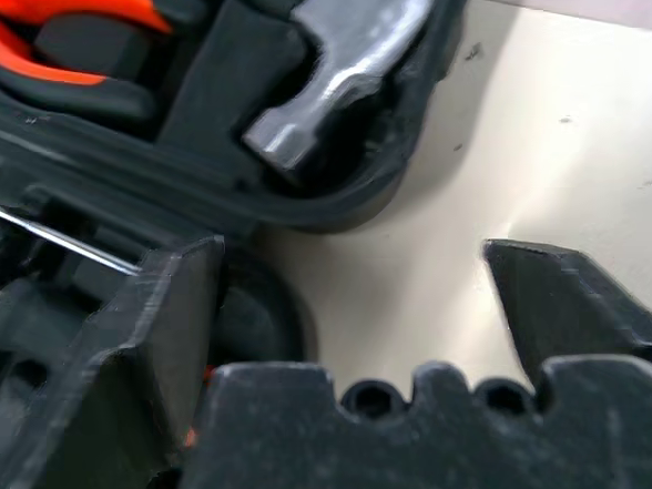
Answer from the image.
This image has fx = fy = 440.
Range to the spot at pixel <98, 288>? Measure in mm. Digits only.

124

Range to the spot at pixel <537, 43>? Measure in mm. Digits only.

128

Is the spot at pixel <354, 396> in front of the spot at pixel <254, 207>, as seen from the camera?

yes

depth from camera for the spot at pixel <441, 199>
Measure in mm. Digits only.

127

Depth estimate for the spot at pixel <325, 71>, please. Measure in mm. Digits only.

111

